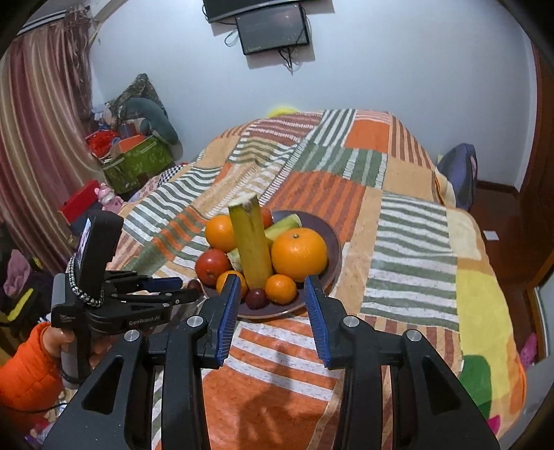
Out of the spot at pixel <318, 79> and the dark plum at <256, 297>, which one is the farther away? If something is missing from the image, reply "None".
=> It's the spot at pixel <318, 79>.
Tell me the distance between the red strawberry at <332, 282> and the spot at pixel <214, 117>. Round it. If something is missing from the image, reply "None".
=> None
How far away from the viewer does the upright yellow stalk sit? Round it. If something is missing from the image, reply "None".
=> 0.22 metres, roughly.
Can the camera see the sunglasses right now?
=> Nope.
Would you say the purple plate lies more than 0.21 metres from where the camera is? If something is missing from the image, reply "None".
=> Yep.
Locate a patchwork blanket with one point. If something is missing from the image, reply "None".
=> <409, 249>
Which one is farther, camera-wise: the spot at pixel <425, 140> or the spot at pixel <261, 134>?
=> The spot at pixel <425, 140>, it's more distant.
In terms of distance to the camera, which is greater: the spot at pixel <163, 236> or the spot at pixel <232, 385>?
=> That's the spot at pixel <163, 236>.
